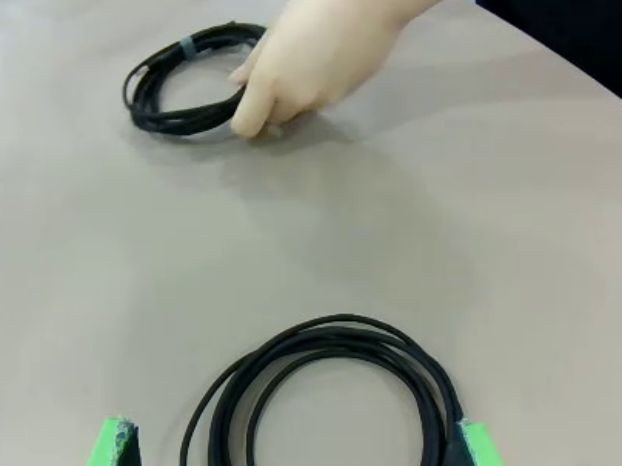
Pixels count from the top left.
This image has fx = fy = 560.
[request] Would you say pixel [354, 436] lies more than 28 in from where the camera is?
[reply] No.
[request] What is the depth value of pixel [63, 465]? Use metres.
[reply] Maybe 0.317 m.
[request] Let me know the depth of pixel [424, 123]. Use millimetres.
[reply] I'd say 428 mm.
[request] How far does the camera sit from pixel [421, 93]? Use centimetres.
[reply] 44.6 cm from the camera.
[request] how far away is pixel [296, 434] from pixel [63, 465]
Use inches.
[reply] roughly 6.2 in
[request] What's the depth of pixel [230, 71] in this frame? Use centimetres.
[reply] 48.6 cm.
